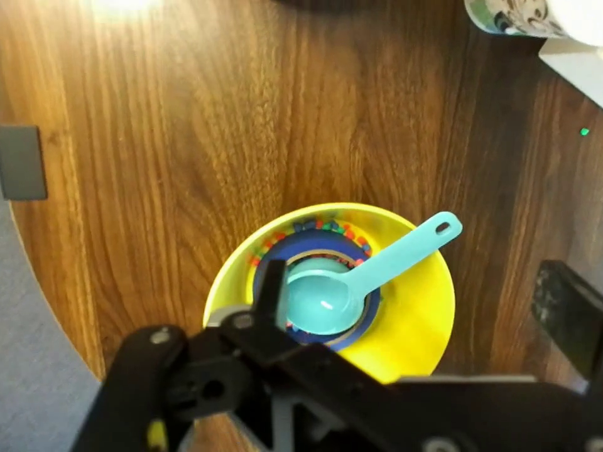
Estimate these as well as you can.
Q: camera to point [104, 196] distance pls
(in mm) Tell me briefly.
A: 336 mm.
Q: Estimate depth: point [25, 226]. (in mm) Tell me briefly.
A: Looks like 335 mm.
Q: In this picture, how far from the camera is point [161, 73]? (in mm) Tell me briefly.
A: 316 mm.
Q: How far away does point [240, 81] sit from the point where this was shot? (in mm) Tell me briefly.
A: About 324 mm from the camera.
